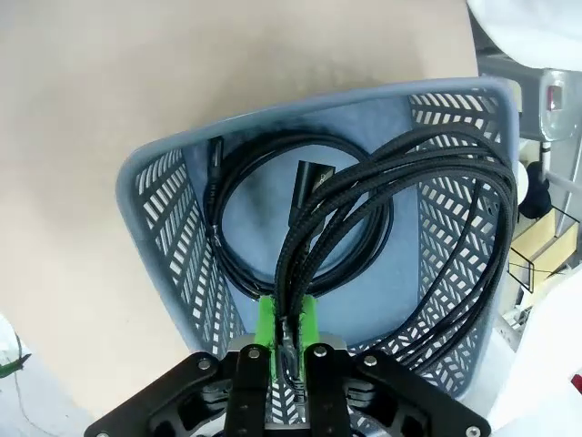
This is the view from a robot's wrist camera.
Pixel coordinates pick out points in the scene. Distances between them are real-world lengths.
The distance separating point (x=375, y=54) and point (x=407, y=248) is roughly 192 mm.
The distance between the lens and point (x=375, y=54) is 246 mm.
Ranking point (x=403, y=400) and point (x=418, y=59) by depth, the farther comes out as point (x=418, y=59).
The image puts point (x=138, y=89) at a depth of 226 mm.
